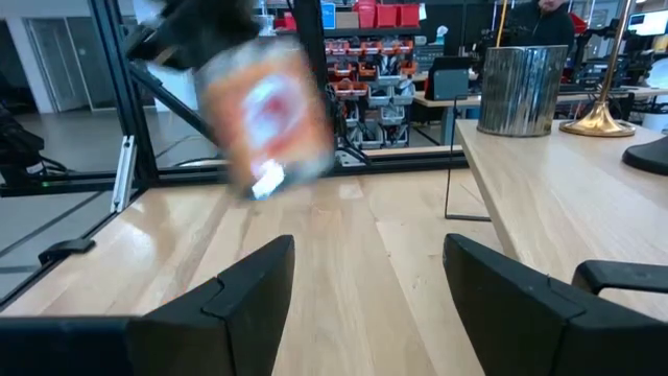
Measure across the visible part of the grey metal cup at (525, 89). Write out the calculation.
Actual size ≈ 7.3 cm
Edge pixels: (483, 85), (557, 93)
Size in pixels = √((557 - 483)² + (93 - 85)²) = 74 px
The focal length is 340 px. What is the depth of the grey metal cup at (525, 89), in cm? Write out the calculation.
Depth = focal length · actual size / size in pixels = 340 · 7.3 / 74 = 33.5 cm
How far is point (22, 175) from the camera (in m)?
0.642
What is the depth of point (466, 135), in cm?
37.1
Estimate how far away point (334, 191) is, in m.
0.623
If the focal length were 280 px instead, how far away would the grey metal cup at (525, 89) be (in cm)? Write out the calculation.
Depth = focal length · actual size / size in pixels = 280 · 7.3 / 74 = 27.6 cm
